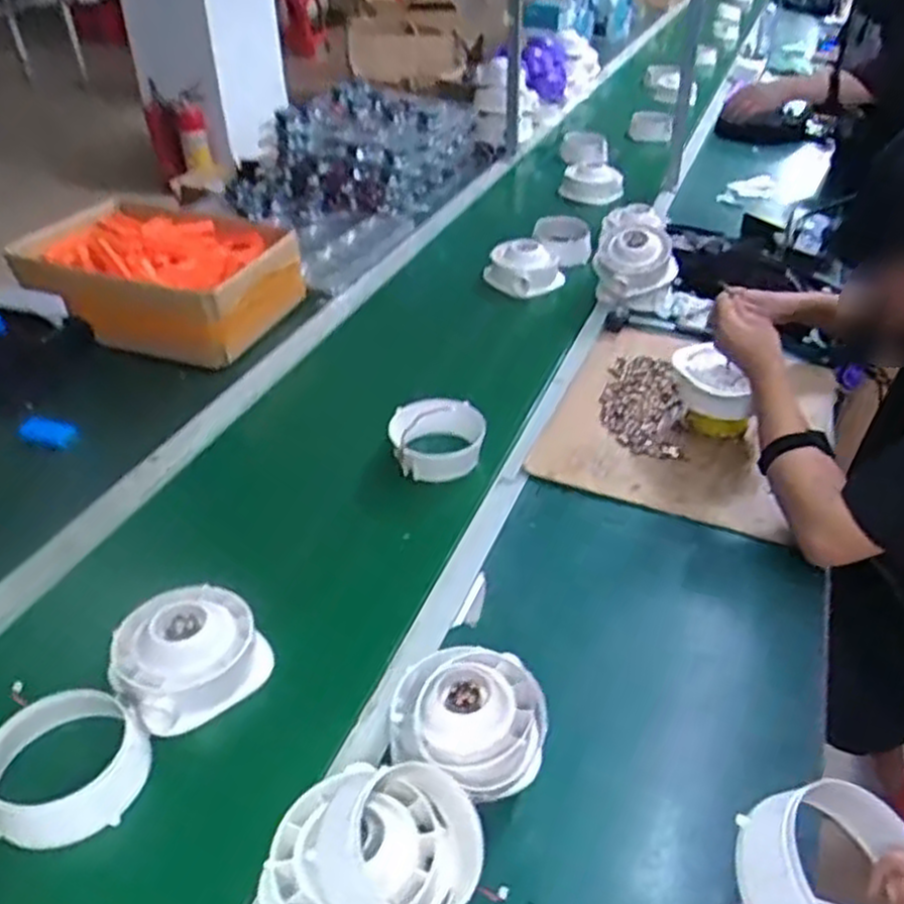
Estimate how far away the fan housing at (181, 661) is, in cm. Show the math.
Edge pixels: (112, 690), (250, 606)
Real span: about 16.1 cm
Span in pixels = sqrt((250 - 112)^2 + (690 - 606)^2) = 162 px
Focal length: about 790 px
Depth = focal length * real span / span in pixels = 790 * 16.1 / 162 = 78.5 cm
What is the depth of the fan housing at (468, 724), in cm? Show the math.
Edge pixels: (389, 724), (547, 724)
Real span: about 14.7 cm
Span in pixels = 547 - 389 = 158 px
Depth = focal length * real span / span in pixels = 790 * 14.7 / 158 = 73.5 cm
